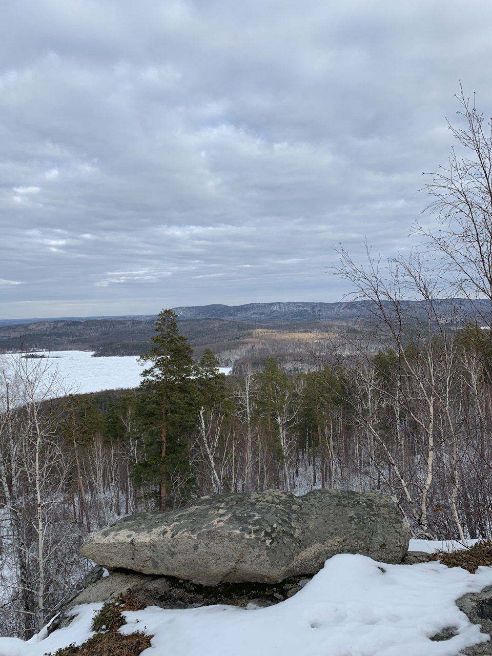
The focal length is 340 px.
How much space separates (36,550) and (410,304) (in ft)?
54.7

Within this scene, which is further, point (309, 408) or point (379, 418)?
point (309, 408)

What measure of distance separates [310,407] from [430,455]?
81.1 ft

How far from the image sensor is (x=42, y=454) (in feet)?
49.9

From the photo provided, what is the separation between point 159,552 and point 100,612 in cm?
96

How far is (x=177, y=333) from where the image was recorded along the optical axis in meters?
16.0

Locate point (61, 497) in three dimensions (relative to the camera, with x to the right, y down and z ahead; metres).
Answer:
(-9.02, 8.29, 16.39)

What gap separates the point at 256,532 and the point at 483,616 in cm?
262

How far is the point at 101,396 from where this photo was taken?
5578 cm

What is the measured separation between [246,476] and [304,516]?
42.9 ft

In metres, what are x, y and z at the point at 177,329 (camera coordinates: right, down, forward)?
(-3.30, 0.06, 16.17)

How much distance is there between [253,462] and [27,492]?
1266 centimetres

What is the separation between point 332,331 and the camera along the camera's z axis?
6113 millimetres

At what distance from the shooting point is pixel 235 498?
5633 millimetres

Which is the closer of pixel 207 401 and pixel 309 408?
pixel 207 401

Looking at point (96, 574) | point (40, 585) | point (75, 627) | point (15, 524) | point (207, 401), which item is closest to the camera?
point (75, 627)

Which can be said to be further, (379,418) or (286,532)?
(379,418)

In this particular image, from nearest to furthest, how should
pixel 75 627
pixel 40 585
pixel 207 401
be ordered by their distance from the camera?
pixel 75 627 → pixel 40 585 → pixel 207 401

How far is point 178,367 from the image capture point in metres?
15.5

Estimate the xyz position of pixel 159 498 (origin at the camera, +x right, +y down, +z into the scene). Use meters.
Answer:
(-4.14, 8.14, 15.99)

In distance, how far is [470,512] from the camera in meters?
6.31

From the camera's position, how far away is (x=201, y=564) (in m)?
4.77

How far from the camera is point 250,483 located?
77.3ft
